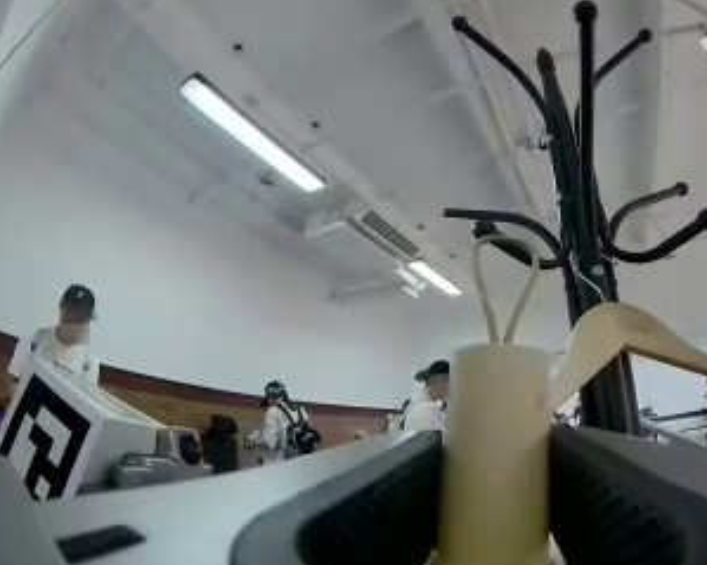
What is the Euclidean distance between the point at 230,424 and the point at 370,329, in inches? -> approx. 91.0 in
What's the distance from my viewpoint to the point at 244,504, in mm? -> approx. 67 mm
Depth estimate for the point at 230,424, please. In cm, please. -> approx. 345.7 cm
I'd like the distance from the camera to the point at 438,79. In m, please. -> approx. 2.364 m
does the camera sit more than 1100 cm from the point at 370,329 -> no
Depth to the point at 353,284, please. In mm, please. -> approx. 4807 mm
